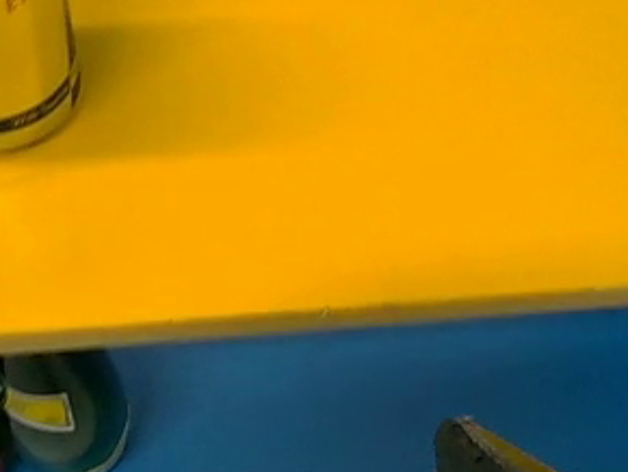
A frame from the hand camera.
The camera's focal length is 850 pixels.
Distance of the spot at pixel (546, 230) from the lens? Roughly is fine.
The spot at pixel (546, 230) has a depth from the camera of 26 cm.

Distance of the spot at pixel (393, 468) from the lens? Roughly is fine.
The spot at pixel (393, 468) has a depth from the camera of 48 cm.

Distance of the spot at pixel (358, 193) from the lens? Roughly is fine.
The spot at pixel (358, 193) has a depth from the camera of 26 cm.

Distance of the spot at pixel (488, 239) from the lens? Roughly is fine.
The spot at pixel (488, 239) has a depth from the camera of 26 cm.

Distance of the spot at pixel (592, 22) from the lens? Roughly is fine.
The spot at pixel (592, 22) has a depth from the camera of 30 cm.

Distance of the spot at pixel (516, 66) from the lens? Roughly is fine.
The spot at pixel (516, 66) has a depth from the camera of 29 cm.

